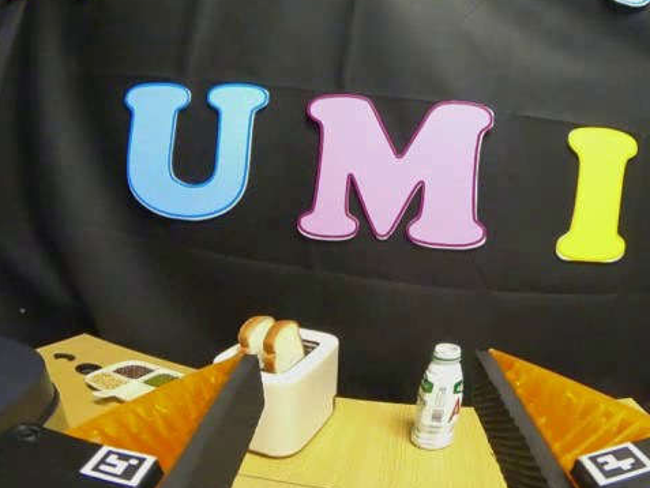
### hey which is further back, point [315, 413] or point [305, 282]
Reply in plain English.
Point [305, 282] is the farther one.

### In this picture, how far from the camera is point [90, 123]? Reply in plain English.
The depth is 33.5 inches.

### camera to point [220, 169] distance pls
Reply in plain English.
It's about 33.2 inches away.

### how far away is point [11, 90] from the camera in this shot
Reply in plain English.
Estimated at 32.7 inches.

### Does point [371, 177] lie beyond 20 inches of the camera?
Yes.

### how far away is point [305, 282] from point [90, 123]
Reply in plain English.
It's about 24.3 inches.

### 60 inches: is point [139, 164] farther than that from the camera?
No.

